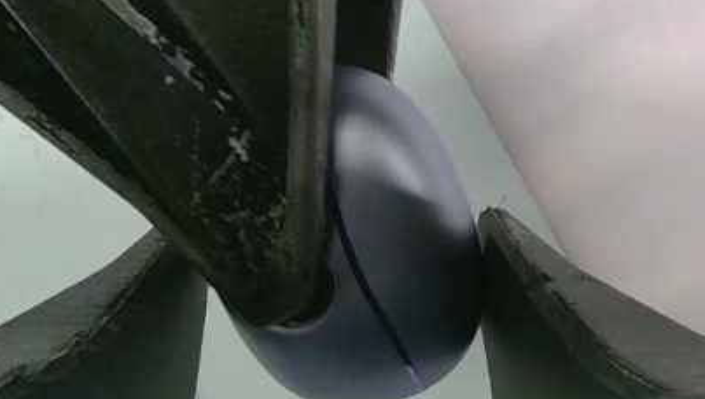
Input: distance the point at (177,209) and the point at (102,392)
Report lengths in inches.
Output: 1.4
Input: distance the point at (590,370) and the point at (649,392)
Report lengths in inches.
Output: 0.6
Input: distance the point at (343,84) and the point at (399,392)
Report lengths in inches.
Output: 2.2
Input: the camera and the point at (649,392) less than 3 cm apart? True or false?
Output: false
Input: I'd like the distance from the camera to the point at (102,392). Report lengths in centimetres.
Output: 8.3
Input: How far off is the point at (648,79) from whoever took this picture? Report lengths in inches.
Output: 22.9
